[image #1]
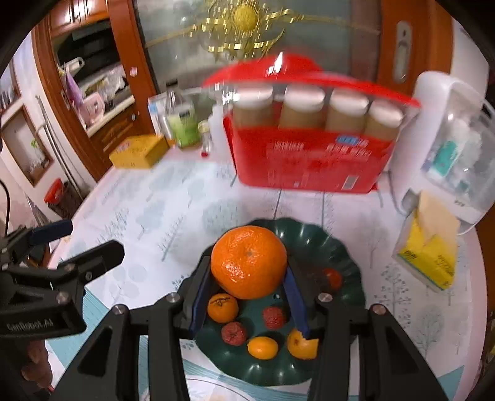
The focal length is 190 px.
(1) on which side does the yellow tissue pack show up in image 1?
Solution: left
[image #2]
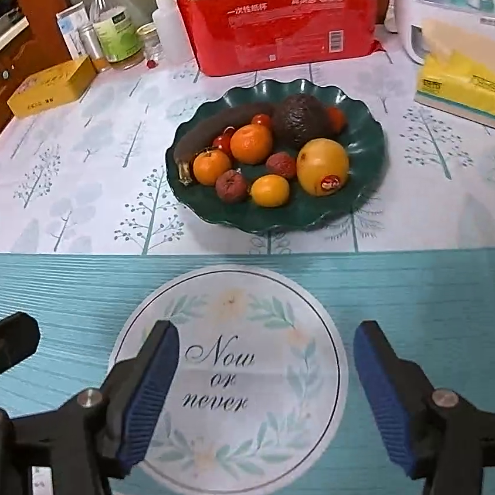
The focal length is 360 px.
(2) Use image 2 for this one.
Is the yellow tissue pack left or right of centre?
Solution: right
